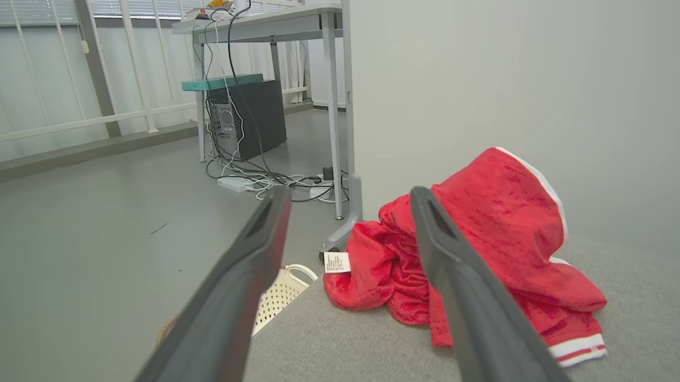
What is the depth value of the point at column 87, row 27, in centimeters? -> about 195.0 centimeters
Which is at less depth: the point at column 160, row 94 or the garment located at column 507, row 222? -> the garment located at column 507, row 222
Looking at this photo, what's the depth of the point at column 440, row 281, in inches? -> about 3.0 inches
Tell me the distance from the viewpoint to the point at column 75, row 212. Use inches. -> about 60.8 inches
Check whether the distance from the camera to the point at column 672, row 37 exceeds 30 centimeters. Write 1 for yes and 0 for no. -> 1
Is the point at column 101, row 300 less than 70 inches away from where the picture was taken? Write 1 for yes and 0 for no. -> 1
